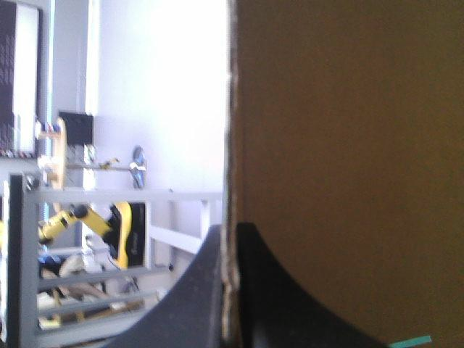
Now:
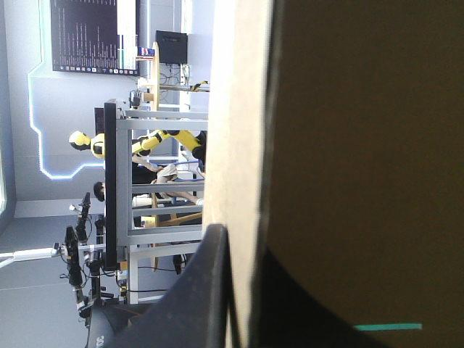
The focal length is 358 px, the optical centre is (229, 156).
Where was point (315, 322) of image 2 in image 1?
on the gripper
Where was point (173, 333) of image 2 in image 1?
on the gripper
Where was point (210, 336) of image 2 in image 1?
on the gripper
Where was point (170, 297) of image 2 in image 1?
on the gripper
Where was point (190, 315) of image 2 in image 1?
on the gripper
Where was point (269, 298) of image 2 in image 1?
on the gripper
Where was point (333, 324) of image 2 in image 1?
on the gripper
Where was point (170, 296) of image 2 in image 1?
on the gripper
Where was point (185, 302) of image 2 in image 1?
on the gripper
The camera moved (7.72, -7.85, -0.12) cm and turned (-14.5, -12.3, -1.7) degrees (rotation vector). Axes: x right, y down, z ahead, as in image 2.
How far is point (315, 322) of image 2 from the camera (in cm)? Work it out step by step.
Same point in image 1: it moves with the camera, so can't triangulate
Depth by eye ≈ 6.5 cm
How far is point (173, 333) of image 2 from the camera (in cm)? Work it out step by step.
Same point in image 1: it moves with the camera, so can't triangulate
Depth by eye ≈ 6.2 cm
